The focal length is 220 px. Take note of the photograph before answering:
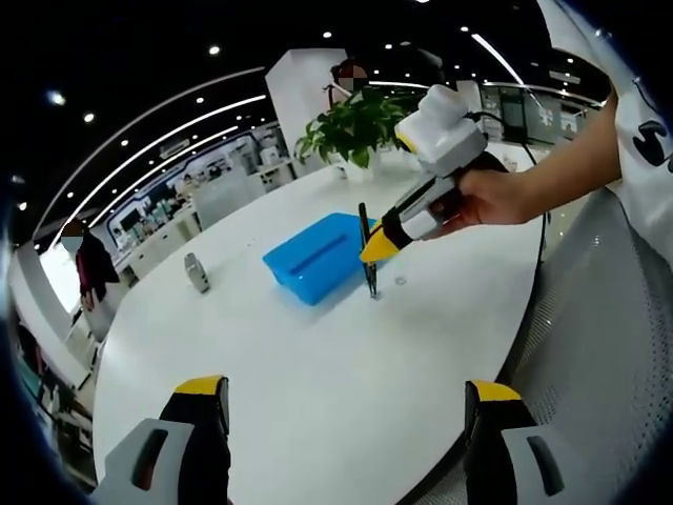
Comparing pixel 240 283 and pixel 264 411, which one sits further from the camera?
pixel 240 283

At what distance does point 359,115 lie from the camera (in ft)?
1.78

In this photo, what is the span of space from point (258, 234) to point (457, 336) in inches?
22.87

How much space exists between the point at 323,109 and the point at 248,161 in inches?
51.68

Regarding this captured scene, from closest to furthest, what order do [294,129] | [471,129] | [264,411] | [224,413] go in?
1. [224,413]
2. [471,129]
3. [264,411]
4. [294,129]

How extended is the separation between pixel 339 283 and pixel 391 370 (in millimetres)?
160

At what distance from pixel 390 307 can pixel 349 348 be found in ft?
0.24

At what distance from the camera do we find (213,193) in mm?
1351

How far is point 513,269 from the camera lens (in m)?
0.25

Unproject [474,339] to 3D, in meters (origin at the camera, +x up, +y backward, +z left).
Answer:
(-0.071, -0.200, -0.134)

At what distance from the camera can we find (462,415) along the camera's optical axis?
5.71 inches

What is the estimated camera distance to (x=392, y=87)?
12.728ft

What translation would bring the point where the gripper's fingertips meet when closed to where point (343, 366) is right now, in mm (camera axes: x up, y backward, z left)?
(-42, -106, 9)

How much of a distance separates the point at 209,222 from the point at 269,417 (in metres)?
1.55

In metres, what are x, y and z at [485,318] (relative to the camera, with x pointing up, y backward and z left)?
(-0.053, -0.215, -0.156)

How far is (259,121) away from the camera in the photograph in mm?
4073

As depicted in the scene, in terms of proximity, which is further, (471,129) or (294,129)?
(294,129)

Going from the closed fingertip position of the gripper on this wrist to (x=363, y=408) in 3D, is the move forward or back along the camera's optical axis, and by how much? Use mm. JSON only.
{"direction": "forward", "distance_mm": 63}

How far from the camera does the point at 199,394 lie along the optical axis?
0.07 metres

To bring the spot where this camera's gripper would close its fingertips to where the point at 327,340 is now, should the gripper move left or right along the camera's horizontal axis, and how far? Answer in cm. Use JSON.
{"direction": "left", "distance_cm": 2.8}

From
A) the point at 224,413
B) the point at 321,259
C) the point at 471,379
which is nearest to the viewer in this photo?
the point at 224,413

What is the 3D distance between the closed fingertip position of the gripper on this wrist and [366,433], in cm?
9.5

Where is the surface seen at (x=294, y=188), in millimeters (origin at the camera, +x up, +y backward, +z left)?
(382, -949, 246)

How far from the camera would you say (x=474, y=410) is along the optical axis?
2.78 inches

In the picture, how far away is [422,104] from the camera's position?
14.6cm

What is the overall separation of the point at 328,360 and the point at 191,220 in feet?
10.69

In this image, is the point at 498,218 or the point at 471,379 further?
the point at 498,218
